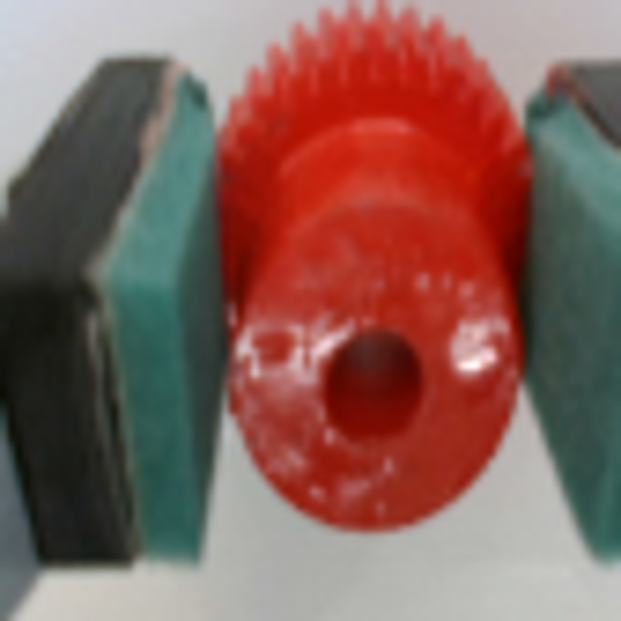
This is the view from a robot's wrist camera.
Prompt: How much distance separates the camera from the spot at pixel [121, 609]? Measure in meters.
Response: Around 0.281 meters.

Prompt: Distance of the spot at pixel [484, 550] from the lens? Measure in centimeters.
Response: Around 27.7 centimeters.

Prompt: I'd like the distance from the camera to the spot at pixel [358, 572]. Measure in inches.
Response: Around 10.9 inches.

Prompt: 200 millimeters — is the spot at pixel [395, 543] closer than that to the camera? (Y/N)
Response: N.

